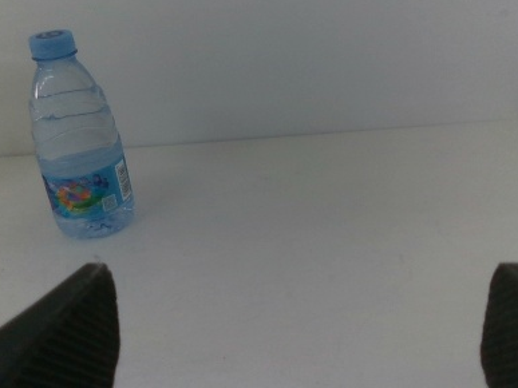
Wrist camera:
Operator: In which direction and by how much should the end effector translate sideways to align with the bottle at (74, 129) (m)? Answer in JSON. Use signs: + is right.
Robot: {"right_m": -0.158}
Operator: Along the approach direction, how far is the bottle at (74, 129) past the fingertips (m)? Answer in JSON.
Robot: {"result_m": 0.346}
